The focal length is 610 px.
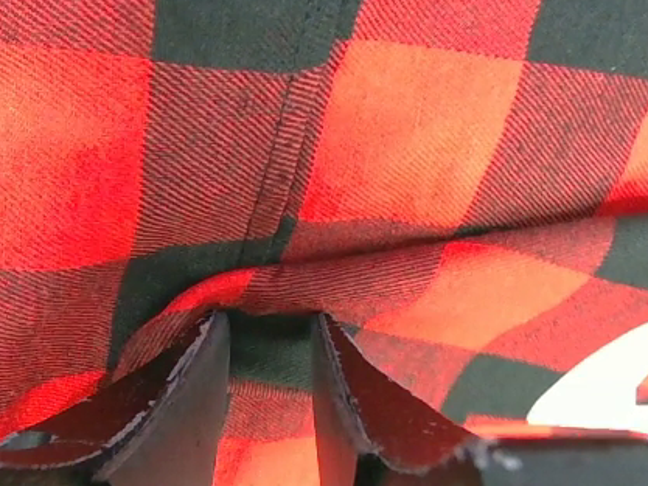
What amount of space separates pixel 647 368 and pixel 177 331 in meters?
0.151

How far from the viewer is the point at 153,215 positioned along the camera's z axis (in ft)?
0.416

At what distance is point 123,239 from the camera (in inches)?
5.02

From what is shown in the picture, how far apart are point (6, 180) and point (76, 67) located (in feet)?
0.087

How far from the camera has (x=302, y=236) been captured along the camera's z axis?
0.460 feet

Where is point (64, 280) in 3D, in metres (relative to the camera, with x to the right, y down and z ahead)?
(-0.055, 0.008, 0.127)

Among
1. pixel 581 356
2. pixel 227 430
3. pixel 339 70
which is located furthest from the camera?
pixel 581 356

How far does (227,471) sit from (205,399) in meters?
0.063

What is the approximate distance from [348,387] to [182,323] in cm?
5.5

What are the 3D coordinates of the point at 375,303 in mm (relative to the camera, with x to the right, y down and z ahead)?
(13, 15, 153)

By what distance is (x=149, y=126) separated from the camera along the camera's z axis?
118 millimetres

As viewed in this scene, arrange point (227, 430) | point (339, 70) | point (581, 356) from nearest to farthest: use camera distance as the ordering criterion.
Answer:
point (339, 70) < point (227, 430) < point (581, 356)

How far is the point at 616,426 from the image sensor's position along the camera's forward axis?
214 millimetres

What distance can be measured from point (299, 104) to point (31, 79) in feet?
0.164

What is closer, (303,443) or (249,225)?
(249,225)

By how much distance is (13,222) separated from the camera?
4.64 inches

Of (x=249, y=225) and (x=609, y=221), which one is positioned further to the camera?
(x=609, y=221)

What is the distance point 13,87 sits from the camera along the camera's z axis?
0.106 meters

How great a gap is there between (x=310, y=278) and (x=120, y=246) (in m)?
0.044

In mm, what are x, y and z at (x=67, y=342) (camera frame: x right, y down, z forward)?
(-58, 22, 134)

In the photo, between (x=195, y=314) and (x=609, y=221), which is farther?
(x=609, y=221)

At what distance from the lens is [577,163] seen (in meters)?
0.156

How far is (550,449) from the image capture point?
0.033m
